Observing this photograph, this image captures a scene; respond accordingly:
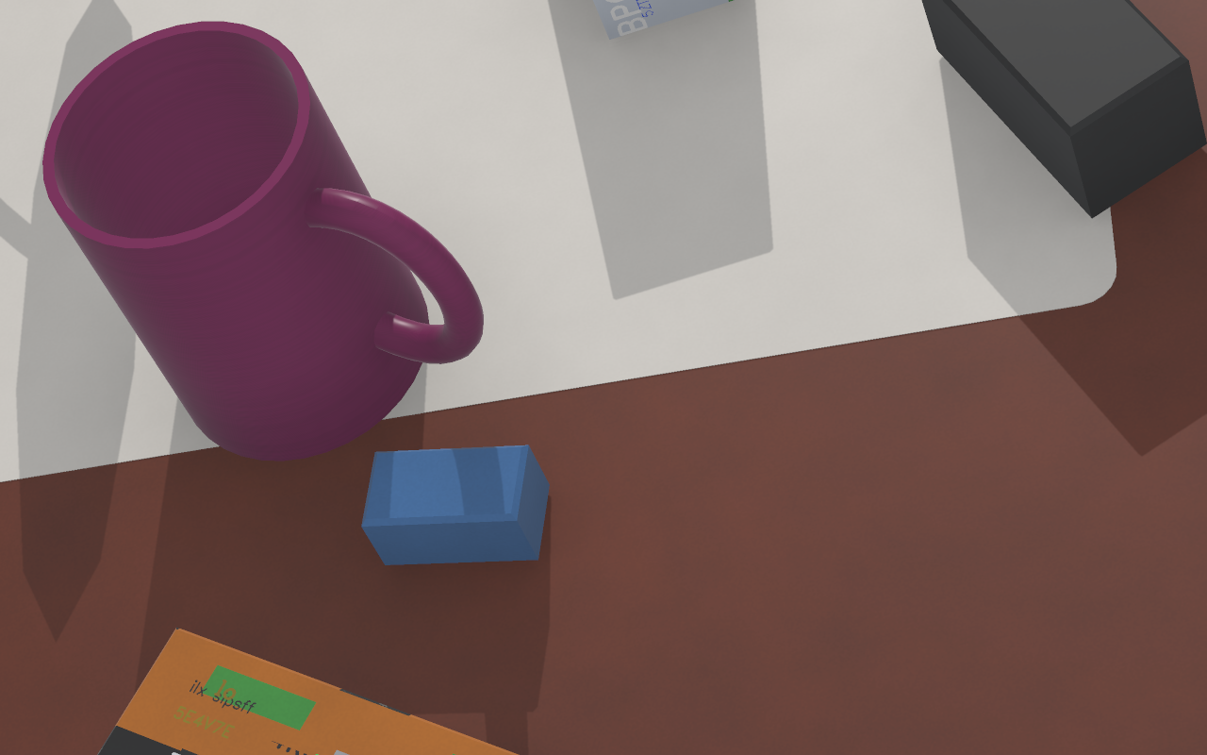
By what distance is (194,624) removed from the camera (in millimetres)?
922

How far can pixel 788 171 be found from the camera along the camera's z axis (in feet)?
3.124

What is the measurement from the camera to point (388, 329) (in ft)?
3.028

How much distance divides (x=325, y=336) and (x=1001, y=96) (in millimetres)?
184

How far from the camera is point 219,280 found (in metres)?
0.879

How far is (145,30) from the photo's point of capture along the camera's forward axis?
104.5 cm

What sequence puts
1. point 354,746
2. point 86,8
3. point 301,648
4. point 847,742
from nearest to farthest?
point 354,746
point 847,742
point 301,648
point 86,8

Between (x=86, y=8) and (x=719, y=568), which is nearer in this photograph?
(x=719, y=568)

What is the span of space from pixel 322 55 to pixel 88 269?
91 millimetres

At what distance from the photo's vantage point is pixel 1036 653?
33.53 inches

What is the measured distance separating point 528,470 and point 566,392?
1.54 inches

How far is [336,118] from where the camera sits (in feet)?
3.301

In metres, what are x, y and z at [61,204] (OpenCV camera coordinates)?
(-0.133, -0.042, 0.883)

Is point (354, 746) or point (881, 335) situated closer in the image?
point (354, 746)

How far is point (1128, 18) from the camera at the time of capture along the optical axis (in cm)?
90.2

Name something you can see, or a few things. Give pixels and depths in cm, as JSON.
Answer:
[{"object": "mug", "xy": [268, 276], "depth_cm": 88.5}]

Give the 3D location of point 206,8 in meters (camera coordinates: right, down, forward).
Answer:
(-0.115, -0.107, 1.044)
